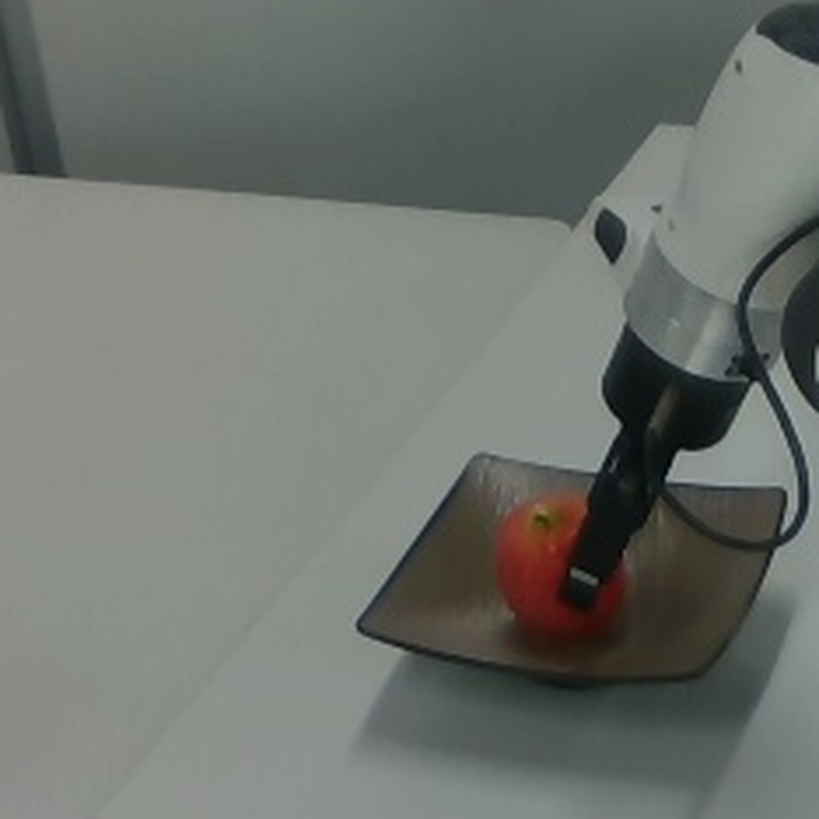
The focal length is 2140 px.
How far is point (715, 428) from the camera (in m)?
1.125
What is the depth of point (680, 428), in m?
1.116
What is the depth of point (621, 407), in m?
1.124
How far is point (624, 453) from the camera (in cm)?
113.4
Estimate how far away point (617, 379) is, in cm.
112.1
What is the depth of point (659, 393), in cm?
110.5
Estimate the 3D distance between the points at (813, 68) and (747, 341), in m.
0.148
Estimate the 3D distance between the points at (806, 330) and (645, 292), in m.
0.138
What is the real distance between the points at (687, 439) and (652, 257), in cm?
10.3
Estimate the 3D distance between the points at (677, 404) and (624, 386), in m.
0.031
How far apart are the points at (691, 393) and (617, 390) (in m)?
0.044
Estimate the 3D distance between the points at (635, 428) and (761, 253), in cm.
13.0
